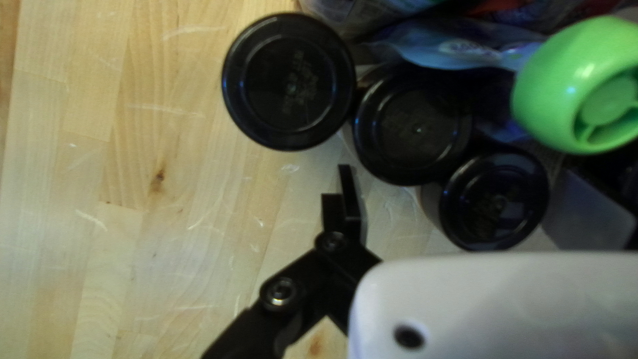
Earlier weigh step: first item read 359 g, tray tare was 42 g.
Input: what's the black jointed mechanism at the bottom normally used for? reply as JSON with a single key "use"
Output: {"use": "gripping and picking up objects"}
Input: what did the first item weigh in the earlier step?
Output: 359 g
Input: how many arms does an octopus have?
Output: eight
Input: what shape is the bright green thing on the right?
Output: It's rounded, with a recessed circular centre.
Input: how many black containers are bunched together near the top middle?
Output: three
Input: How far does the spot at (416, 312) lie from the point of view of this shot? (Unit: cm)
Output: I'd say 7.7 centimeters.
